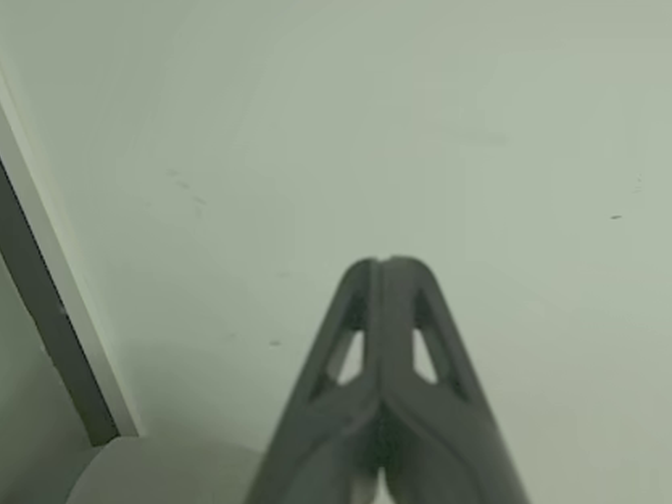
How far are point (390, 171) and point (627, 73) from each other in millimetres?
209

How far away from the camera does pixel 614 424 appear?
0.798 meters

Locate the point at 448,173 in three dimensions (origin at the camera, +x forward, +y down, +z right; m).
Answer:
(0.666, -0.068, 0.099)

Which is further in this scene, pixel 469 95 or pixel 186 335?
pixel 186 335

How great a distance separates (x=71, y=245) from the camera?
0.741m

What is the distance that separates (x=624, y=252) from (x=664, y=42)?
19.3 centimetres

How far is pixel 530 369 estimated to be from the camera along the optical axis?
2.538 ft

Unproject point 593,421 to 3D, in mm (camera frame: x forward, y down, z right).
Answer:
(800, 178, 273)

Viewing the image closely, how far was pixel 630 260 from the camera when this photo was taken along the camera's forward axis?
692 mm

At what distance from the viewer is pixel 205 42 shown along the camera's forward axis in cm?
62.3

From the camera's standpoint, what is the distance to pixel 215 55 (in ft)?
2.060

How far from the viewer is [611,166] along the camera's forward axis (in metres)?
0.647

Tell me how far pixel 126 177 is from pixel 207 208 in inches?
2.94

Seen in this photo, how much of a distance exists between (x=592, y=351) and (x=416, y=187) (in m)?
0.252

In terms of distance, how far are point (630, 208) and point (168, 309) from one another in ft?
1.465

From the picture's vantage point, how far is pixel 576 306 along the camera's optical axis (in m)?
0.728

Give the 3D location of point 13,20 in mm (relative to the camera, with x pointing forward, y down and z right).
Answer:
(627, -185, -255)

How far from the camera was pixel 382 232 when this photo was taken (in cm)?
70.3

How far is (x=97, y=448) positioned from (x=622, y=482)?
58.4 centimetres
